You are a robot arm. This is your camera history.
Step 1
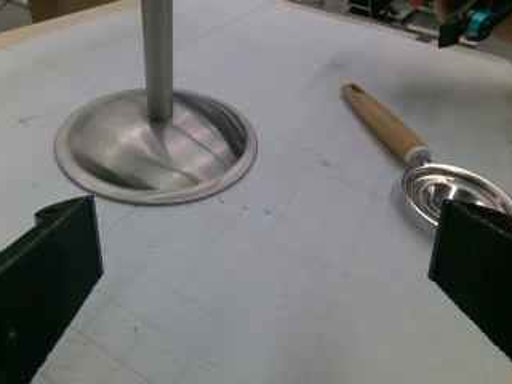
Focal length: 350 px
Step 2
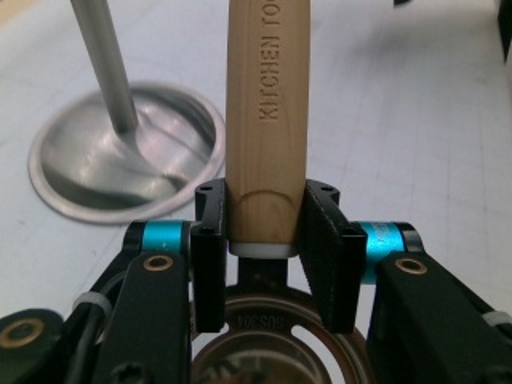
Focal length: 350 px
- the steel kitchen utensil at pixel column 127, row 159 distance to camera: 24.7 centimetres
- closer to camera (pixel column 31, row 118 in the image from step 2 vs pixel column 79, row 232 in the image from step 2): pixel column 79, row 232 in the image from step 2
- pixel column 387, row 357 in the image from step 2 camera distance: 6.8 centimetres
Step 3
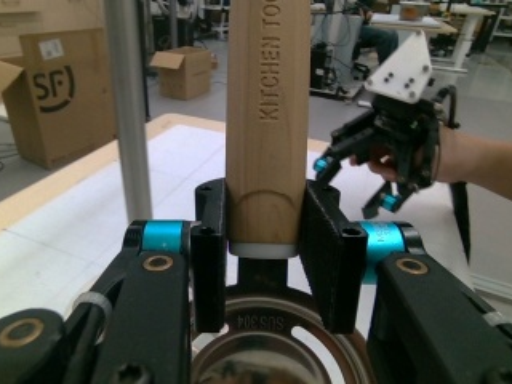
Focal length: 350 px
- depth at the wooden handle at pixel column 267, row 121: 8.5 centimetres
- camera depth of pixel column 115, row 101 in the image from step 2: 22.5 centimetres
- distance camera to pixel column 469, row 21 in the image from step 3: 447.0 centimetres
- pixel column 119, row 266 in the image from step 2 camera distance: 7.3 centimetres
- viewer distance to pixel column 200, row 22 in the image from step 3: 396.1 centimetres
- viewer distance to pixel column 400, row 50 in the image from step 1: 49.8 centimetres
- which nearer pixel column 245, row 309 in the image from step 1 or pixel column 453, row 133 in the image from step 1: pixel column 245, row 309 in the image from step 1
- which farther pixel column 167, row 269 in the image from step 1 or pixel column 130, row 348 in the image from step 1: pixel column 167, row 269 in the image from step 1
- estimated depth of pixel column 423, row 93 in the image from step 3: 33.7 centimetres
